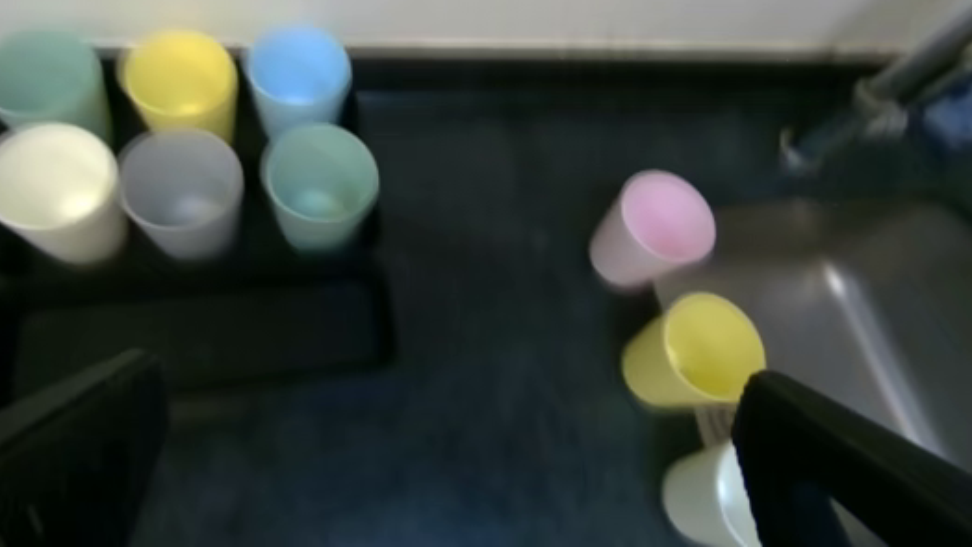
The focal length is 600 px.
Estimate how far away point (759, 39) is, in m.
0.57
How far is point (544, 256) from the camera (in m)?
0.52
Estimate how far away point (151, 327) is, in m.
0.42
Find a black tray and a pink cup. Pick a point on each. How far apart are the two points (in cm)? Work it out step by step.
Black tray: pixel (269, 314), depth ≈ 44.6 cm
Pink cup: pixel (657, 230), depth ≈ 48.8 cm
Offset across the image ≈ 31.0 cm
Depth offset = 48.8 − 44.6 = 4.2 cm
Total distance = √(offset across the image² + depth offset²) = √(31.0² + 4.2²) = 31.3 cm
